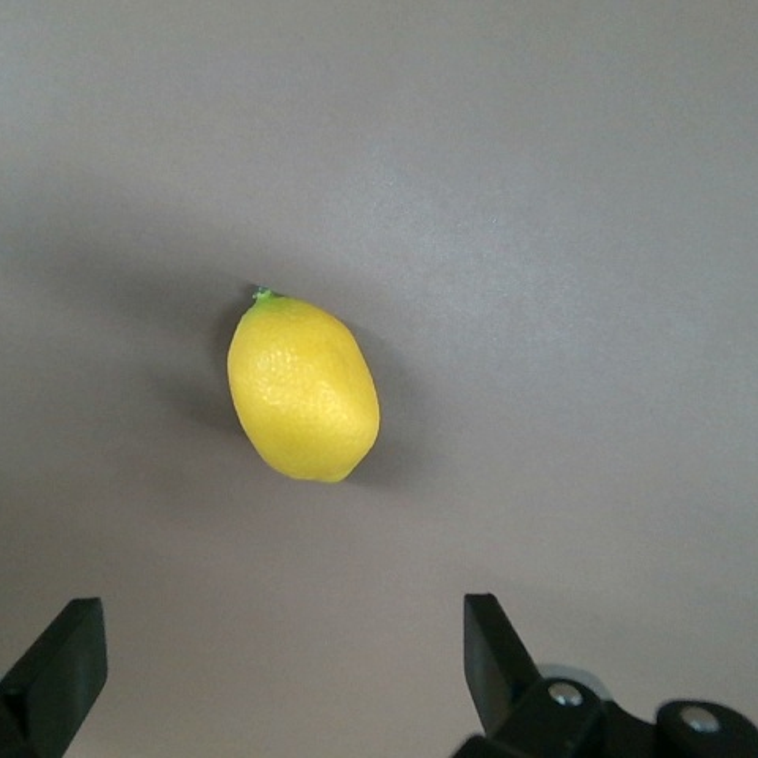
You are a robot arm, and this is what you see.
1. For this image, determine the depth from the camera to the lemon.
roughly 25.7cm
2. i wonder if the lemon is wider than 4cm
yep
